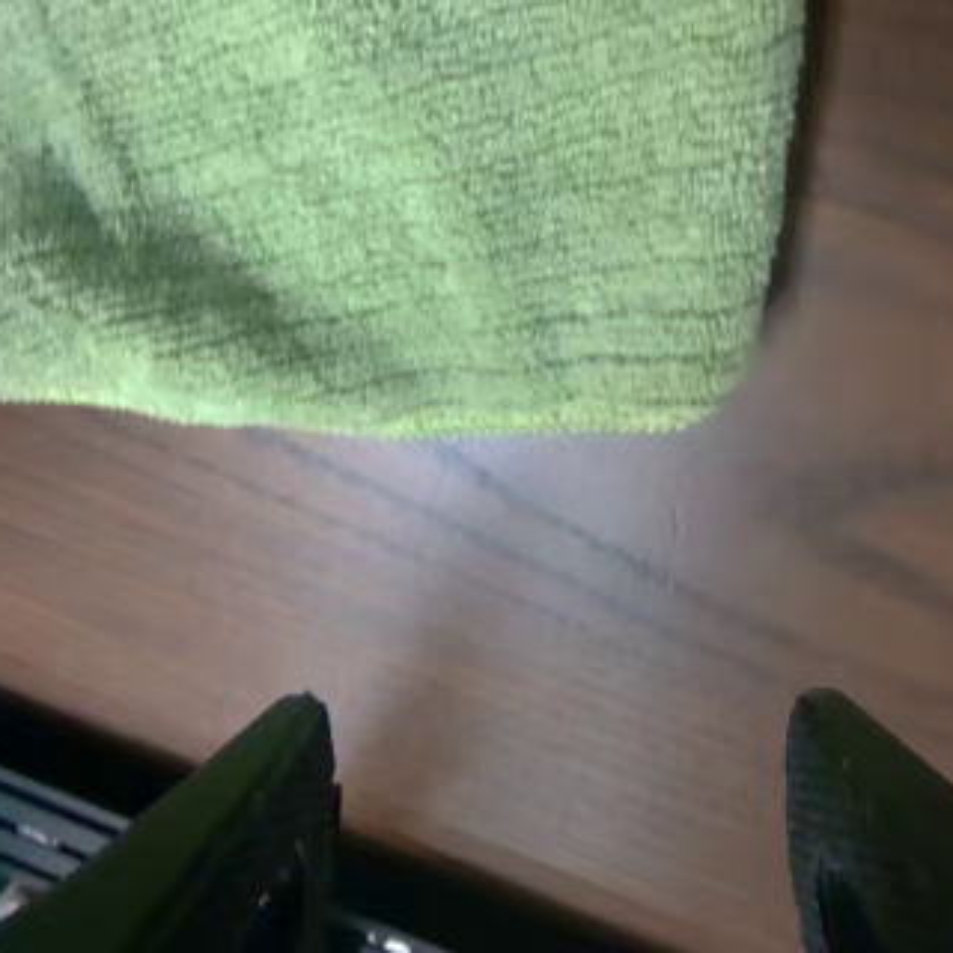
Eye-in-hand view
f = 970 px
Lining my fingers up with the green cloth near (189, 150) takes a sideways move of 6.8 cm left.
Looking through the wrist camera, the vertical separation between the gripper's forward line and the green cloth near (189, 150) is 4.1 cm up.
